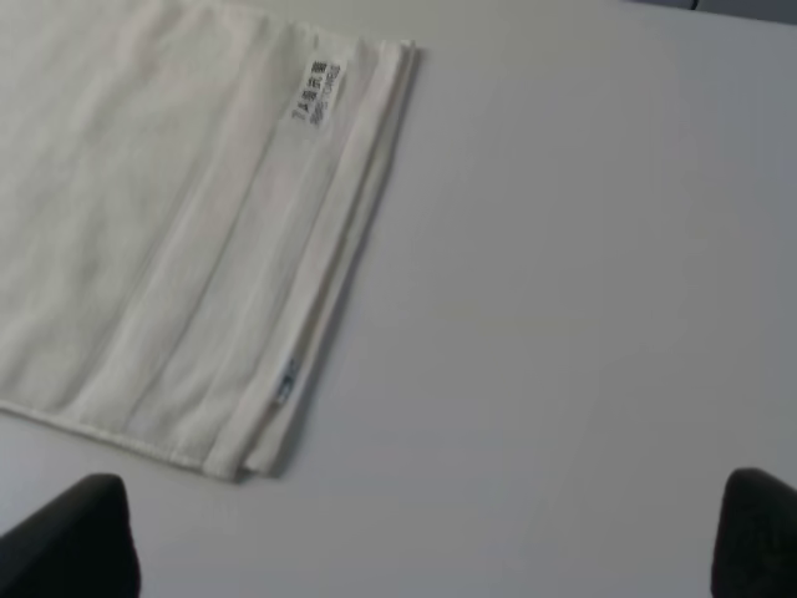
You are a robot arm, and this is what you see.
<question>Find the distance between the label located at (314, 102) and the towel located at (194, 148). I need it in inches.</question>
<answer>3.4 inches</answer>
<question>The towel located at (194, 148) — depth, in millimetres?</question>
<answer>494 millimetres</answer>
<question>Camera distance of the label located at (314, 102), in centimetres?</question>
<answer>51.7 centimetres</answer>
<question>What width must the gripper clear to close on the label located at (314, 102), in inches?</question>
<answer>1.0 inches</answer>
